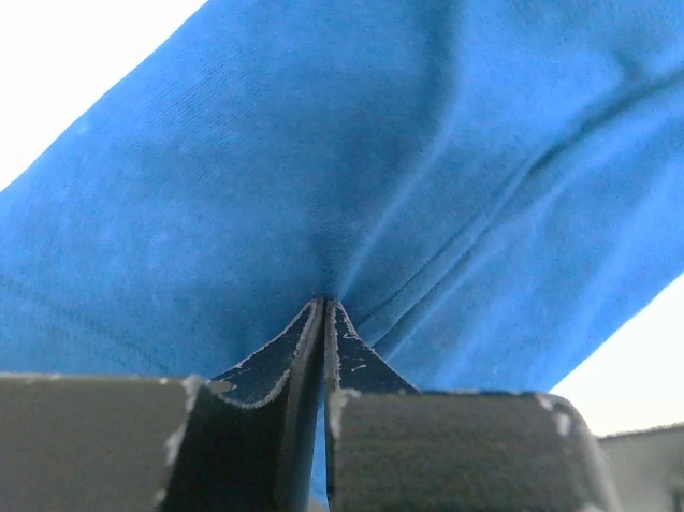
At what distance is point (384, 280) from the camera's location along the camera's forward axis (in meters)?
0.15

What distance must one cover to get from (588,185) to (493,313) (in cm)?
6.3

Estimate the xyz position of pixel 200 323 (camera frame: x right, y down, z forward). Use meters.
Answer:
(-0.047, 0.022, 0.139)

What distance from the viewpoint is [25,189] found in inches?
4.35

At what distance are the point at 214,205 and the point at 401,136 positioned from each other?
0.06 m

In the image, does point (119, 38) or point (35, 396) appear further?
point (119, 38)

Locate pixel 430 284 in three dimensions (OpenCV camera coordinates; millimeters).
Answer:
(33, 11, 157)

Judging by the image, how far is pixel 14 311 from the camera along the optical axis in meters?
0.12

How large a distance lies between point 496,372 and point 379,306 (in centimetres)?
7.0

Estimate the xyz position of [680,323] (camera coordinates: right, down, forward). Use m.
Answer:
(0.183, 0.037, 0.226)

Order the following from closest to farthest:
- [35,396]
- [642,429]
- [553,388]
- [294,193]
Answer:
[35,396], [294,193], [553,388], [642,429]

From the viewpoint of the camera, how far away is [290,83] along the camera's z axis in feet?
0.39

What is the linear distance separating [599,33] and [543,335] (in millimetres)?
117

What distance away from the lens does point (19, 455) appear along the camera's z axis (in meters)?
0.03

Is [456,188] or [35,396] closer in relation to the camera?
[35,396]

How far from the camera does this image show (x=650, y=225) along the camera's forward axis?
177 millimetres

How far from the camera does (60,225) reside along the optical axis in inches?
4.54

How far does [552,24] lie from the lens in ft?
0.44

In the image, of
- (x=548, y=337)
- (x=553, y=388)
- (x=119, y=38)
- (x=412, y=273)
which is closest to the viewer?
(x=119, y=38)

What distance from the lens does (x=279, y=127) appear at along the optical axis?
123mm

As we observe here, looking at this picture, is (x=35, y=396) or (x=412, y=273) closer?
(x=35, y=396)

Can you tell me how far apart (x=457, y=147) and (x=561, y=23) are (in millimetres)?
51

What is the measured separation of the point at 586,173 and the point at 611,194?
0.02m
